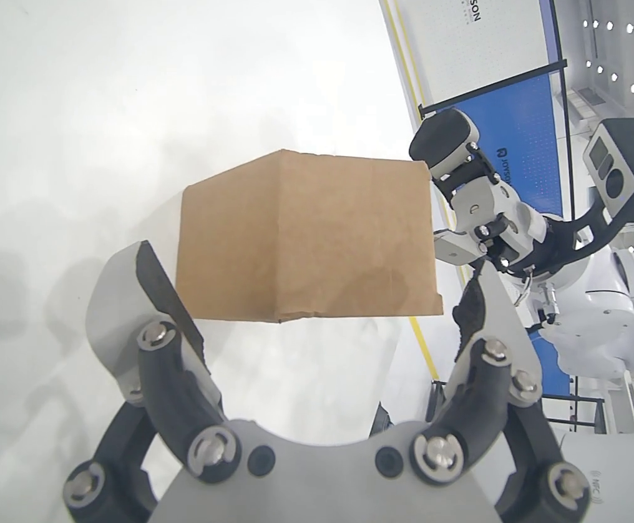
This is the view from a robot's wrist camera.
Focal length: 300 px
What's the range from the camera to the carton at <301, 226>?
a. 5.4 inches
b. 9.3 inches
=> a
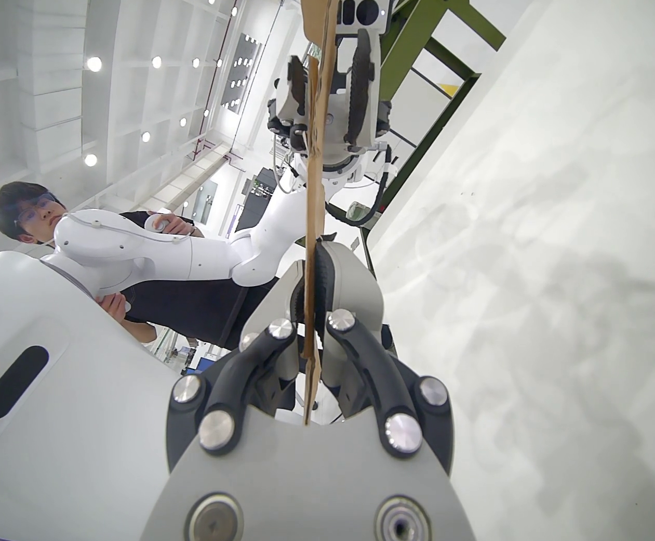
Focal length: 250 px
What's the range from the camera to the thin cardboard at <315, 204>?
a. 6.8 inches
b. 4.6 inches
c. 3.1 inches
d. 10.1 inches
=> b
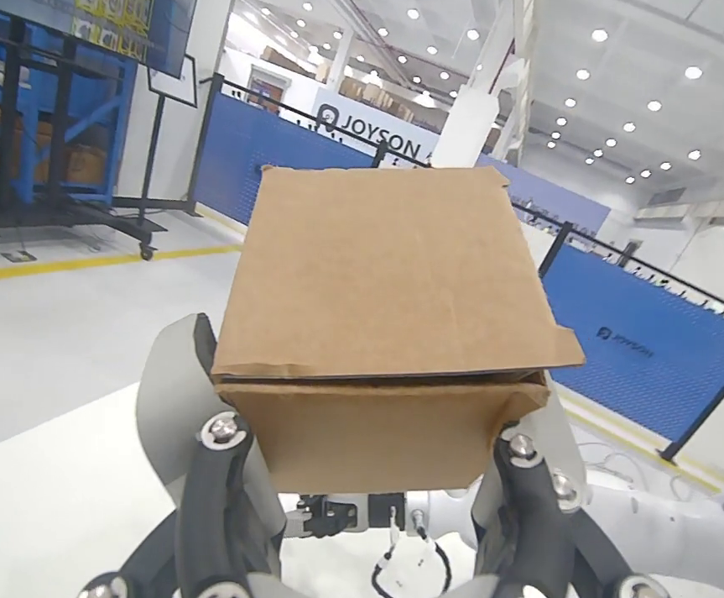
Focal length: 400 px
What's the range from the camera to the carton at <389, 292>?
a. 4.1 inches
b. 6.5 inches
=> a
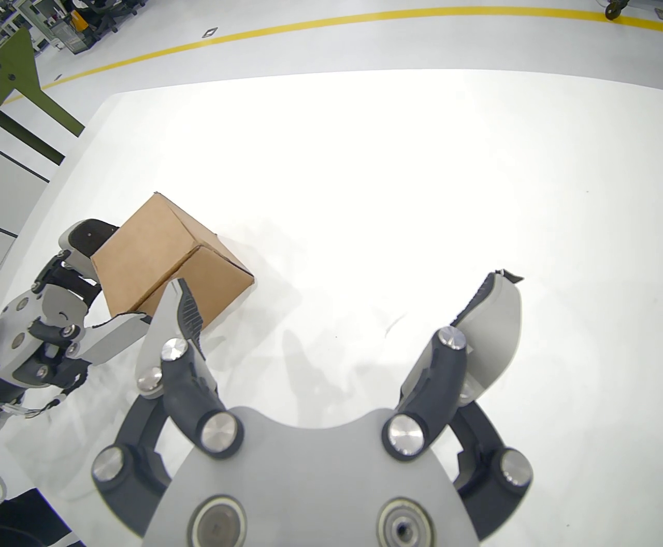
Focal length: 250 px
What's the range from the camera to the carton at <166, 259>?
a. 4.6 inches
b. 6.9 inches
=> b
